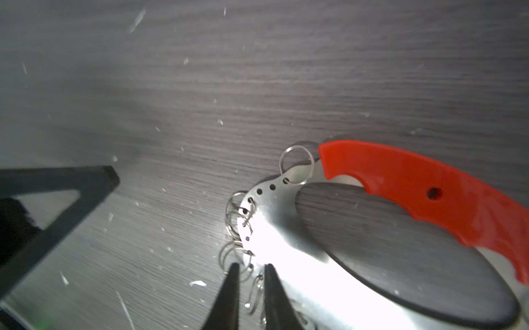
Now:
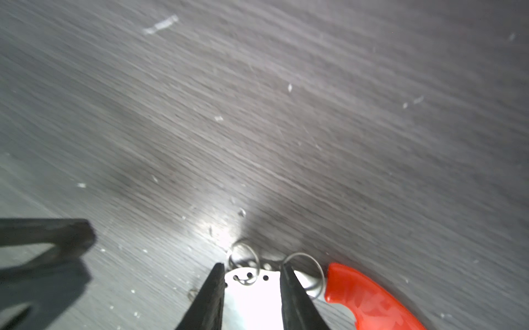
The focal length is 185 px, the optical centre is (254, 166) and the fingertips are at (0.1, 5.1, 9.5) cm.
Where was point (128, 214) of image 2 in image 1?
[148, 166]
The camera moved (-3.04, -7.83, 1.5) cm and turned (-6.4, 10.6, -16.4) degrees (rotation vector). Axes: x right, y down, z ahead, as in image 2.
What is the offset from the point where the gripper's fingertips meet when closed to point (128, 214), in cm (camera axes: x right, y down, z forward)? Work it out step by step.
In image 1: (148, 166)
Lens distortion: small
Corrected for the turn = (148, 166) rotated by (6.4, -10.6, 16.4) degrees = (103, 104)
Disparity in y = 104 - 214 = -110 px
Pixels from centre = 104 - 166 = -62 px
Depth = (focal length × move down - pixels from centre × move ahead) / disparity = (185 × (-7.83) - (-62) × 1.5) / (-110) = (-1448.55 - (-93)) / (-110) = -1355.55 / (-110) = 12.3 cm
Right of the camera ≈ -8.4 cm
Down from the camera ≈ 3.0 cm
Offset = (right, down, depth) - fingertips = (-8.4, 3.0, 12.3) - (0.1, 5.1, 9.5) = (-8.5, -2.1, 2.8) cm
Between the fingers? no
